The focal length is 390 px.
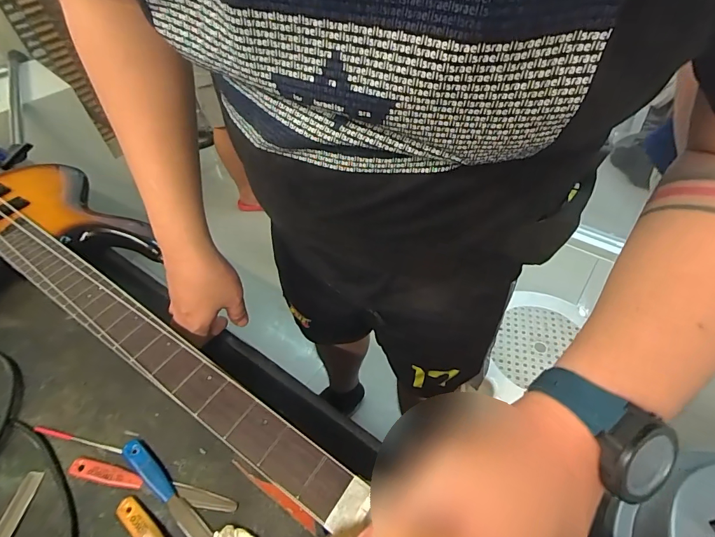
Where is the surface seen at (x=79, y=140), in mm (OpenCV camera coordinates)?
(-905, -418, 1266)

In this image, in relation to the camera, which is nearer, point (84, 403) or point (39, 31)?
point (84, 403)

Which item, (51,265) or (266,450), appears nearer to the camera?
(266,450)

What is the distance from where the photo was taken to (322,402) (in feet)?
1.487

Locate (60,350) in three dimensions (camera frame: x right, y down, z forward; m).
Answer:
(-0.396, 0.110, 0.517)

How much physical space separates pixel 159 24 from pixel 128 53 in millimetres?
163

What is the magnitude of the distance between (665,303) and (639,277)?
29 mm

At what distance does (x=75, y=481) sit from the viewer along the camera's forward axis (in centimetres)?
40.5

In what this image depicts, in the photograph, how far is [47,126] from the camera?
3.897 feet

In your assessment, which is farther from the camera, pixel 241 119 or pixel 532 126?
pixel 241 119

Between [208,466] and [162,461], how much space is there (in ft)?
0.166

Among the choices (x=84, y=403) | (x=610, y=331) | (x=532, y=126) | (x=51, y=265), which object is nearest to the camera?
(x=532, y=126)

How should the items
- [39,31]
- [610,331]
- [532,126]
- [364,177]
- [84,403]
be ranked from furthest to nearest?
[39,31], [84,403], [364,177], [610,331], [532,126]

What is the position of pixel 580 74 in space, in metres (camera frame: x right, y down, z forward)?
(0.095, -0.082, 0.165)

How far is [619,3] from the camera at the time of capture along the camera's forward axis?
0.471ft

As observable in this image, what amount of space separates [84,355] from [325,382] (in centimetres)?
87.8

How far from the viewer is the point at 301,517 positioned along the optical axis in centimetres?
34.5

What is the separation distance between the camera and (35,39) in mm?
1746

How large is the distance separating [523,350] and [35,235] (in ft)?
2.942

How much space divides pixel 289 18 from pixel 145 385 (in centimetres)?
44.8

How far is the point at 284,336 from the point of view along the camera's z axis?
4.527 feet

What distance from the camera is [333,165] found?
0.279 m

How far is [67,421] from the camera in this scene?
452mm
